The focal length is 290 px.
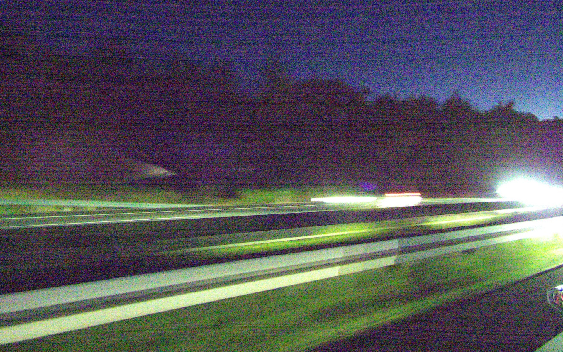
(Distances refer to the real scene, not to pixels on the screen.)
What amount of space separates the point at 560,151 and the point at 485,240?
8568 centimetres

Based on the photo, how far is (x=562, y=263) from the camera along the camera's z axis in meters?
5.45

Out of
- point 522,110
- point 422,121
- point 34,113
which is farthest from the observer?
point 522,110

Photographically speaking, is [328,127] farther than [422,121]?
No

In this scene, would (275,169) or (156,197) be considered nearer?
(156,197)

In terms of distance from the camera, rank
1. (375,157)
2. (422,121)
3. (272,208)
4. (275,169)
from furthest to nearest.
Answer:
(422,121) > (375,157) > (275,169) > (272,208)

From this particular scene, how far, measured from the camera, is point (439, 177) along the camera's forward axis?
44.4 meters

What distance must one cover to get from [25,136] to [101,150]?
4.75 metres

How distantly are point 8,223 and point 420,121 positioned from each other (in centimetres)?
4618

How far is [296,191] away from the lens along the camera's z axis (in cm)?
3019

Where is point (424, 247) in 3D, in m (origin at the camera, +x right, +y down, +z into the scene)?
(1.92, 0.90, 3.94)

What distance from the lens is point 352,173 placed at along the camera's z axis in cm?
3583

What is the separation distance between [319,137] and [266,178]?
25.5 ft

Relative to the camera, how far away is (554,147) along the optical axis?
2644 inches

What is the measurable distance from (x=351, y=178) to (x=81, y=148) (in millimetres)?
28166

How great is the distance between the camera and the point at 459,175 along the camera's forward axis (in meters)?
47.5

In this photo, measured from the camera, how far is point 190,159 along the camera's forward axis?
89.3 ft

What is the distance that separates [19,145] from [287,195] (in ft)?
69.0

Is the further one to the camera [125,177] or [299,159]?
[299,159]

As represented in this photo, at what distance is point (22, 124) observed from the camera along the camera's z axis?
19.4 meters

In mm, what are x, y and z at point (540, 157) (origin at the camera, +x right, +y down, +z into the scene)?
(56451, -4390, 63353)

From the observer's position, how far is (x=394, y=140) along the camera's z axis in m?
38.1

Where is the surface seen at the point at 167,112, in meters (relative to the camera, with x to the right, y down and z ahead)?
(-10.01, -5.46, 24.86)
